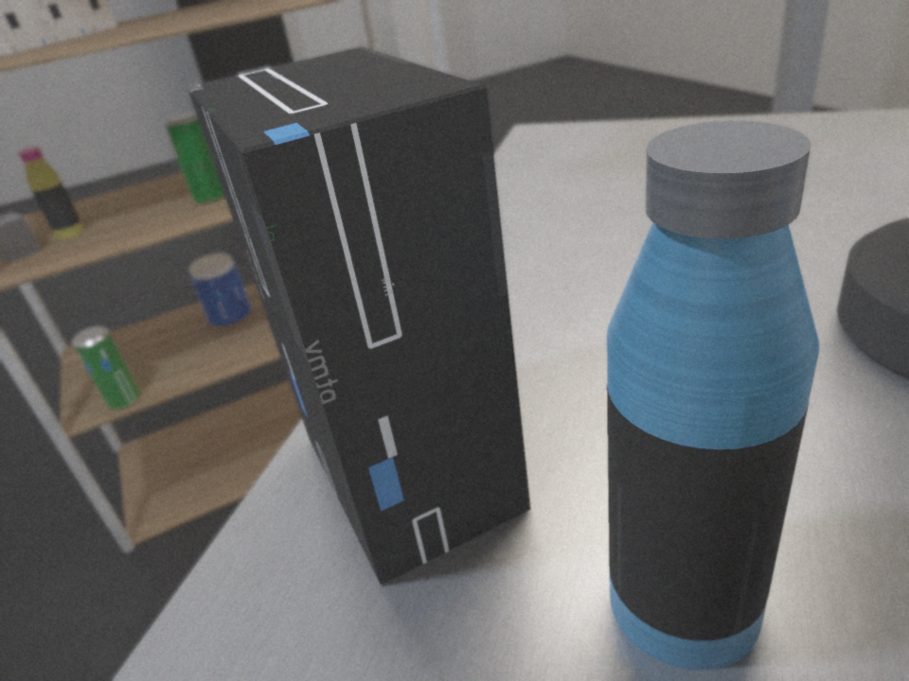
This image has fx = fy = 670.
Along the camera's viewing axis, the box at (382, 287) is 178 mm out.
In the comparison between the bottle at (707, 391) and point (696, 109), the closer to the camera is the bottle at (707, 391).
Measured from the camera, point (420, 561) is 236 mm away.
